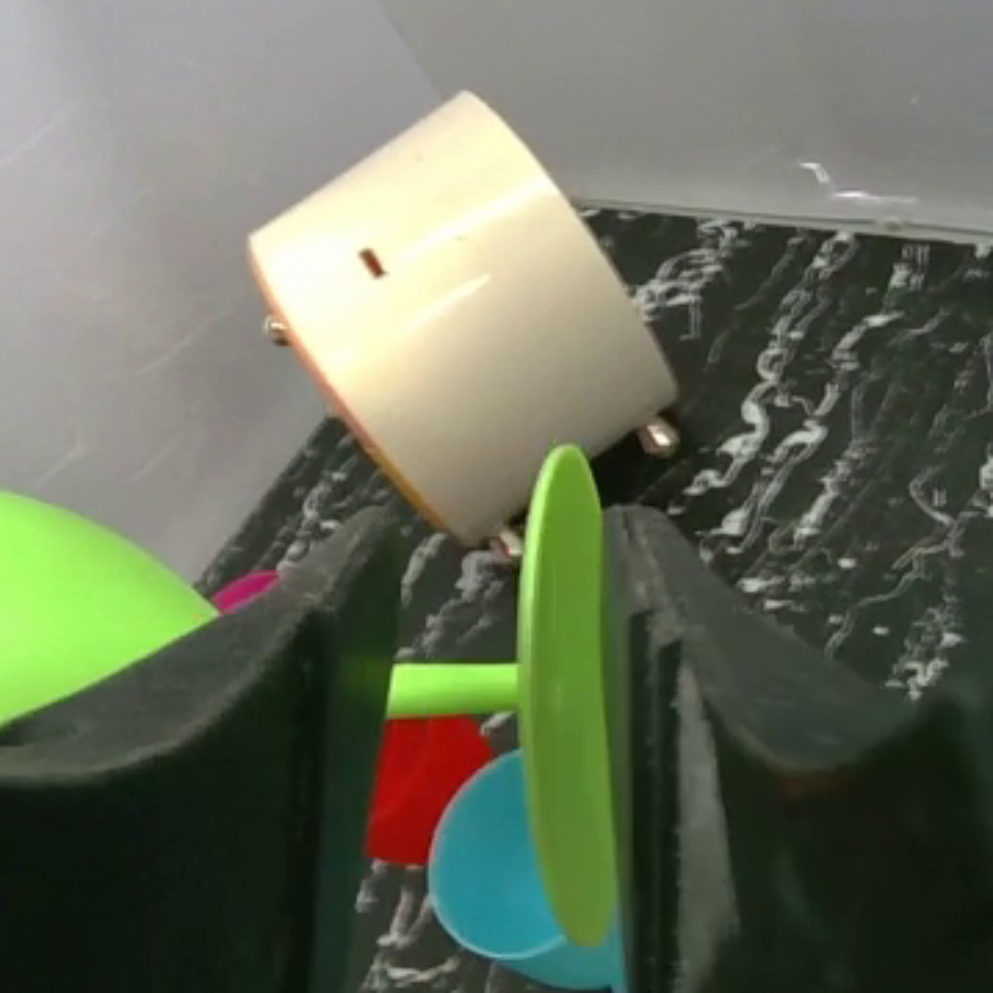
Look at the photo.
Query: what's the side-to-side gap from the fingers to the red cup near <430, 753>
Answer in a sentence.
Result: The left/right gap between the gripper fingers and the red cup near <430, 753> measures 4.6 centimeters to the left.
Query: What distance separates the red cup near <430, 753> from the camera? Answer in a sentence.
Result: The estimated depth of the red cup near <430, 753> from the camera is 47.5 centimeters.
